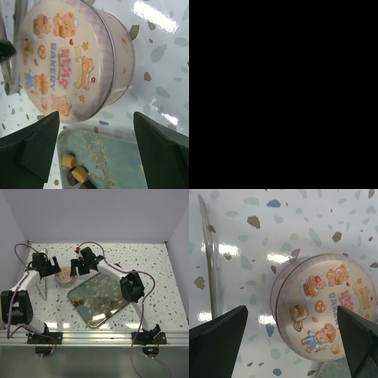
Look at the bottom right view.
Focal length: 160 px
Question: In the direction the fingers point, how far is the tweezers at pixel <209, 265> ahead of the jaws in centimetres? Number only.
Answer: 7.4

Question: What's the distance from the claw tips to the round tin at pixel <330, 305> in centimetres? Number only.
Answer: 5.7

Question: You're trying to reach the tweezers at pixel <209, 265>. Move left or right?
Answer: left

